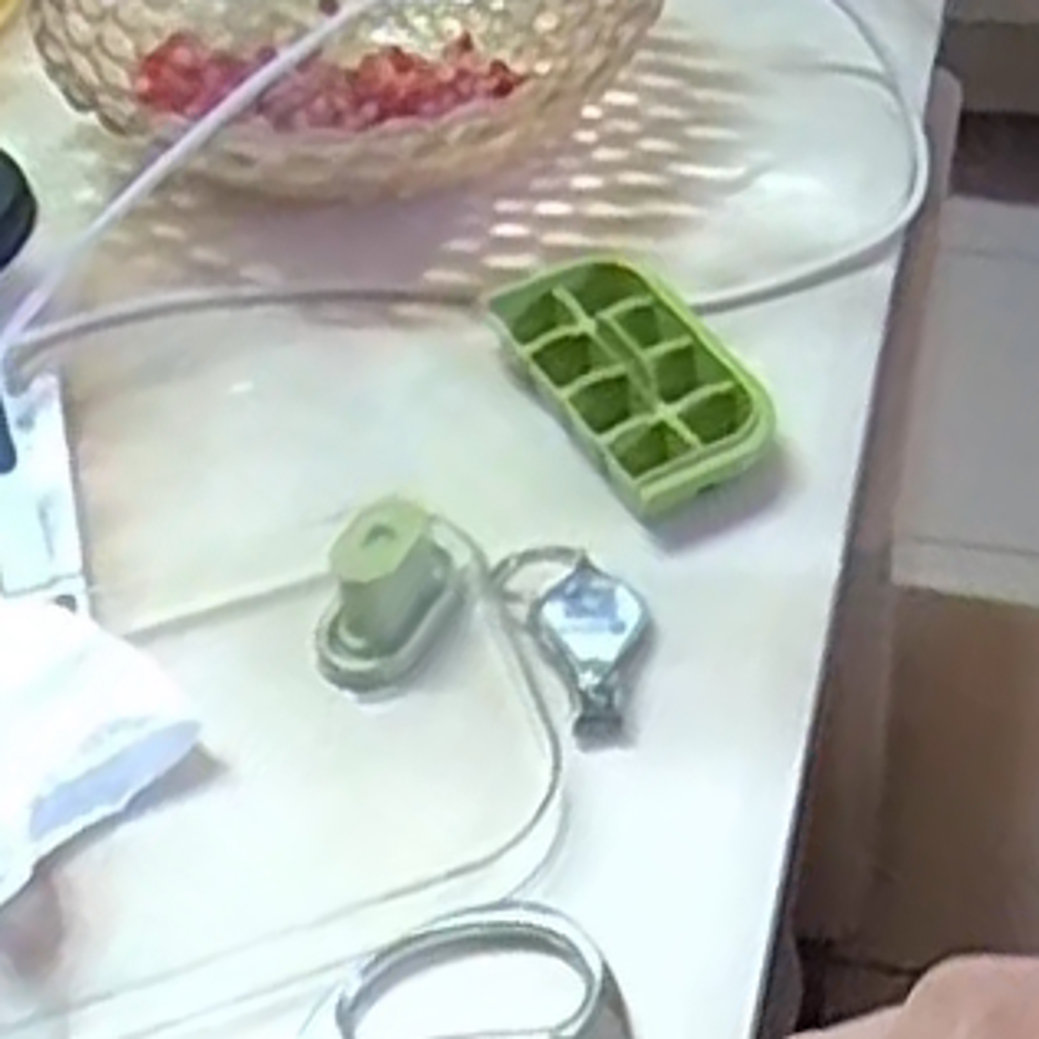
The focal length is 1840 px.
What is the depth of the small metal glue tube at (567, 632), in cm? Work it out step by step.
Edges: (516, 551), (619, 744)
Real size ≈ 6.4 cm
Apparent size = sqrt((619 - 516)^2 + (744 - 551)^2) = 219 px
Distance = focal length * real size / apparent size = 1840 * 6.4 / 219 = 53.8 cm
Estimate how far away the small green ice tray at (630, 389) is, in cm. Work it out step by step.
Edges: (546, 269), (723, 486)
Real size ≈ 9.2 cm
Apparent size = sqrt((723 - 546)^2 + (486 - 269)^2) = 280 px
Distance = focal length * real size / apparent size = 1840 * 9.2 / 280 = 60.5 cm
